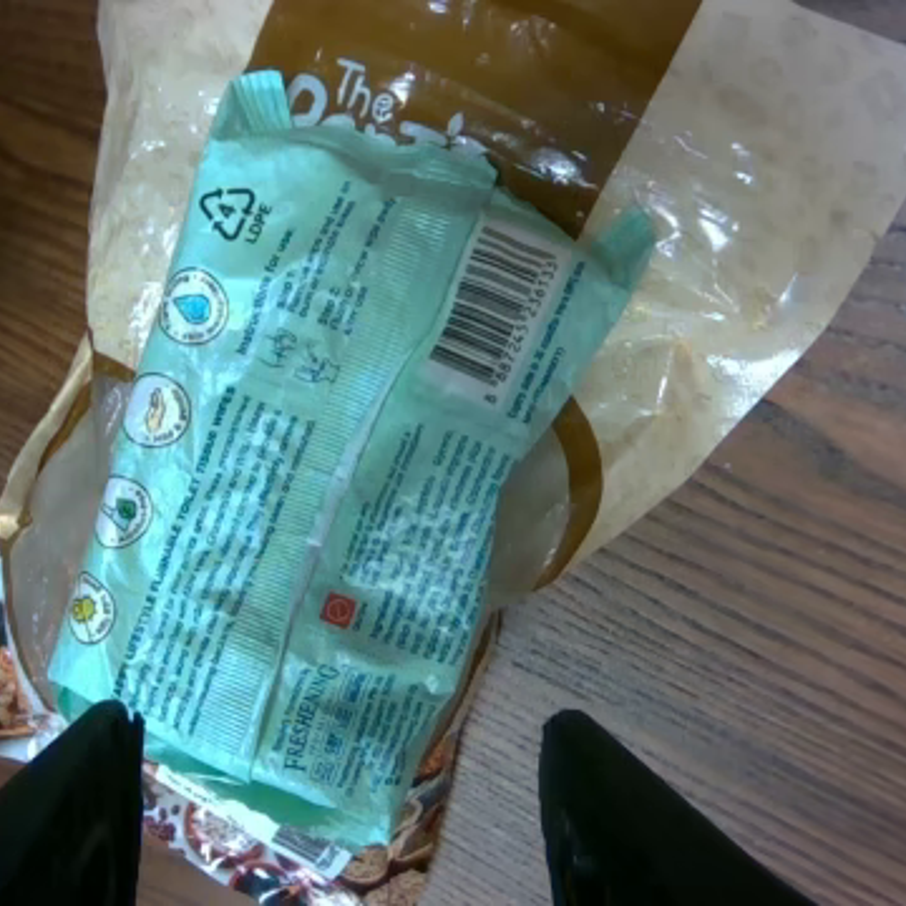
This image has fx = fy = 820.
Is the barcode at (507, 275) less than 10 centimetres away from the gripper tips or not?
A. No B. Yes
B
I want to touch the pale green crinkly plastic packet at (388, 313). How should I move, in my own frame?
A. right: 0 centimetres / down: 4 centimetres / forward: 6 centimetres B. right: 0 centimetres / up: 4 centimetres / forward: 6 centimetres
B
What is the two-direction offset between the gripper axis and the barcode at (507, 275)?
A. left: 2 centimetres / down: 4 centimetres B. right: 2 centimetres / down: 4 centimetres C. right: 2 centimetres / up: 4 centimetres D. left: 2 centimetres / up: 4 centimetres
C
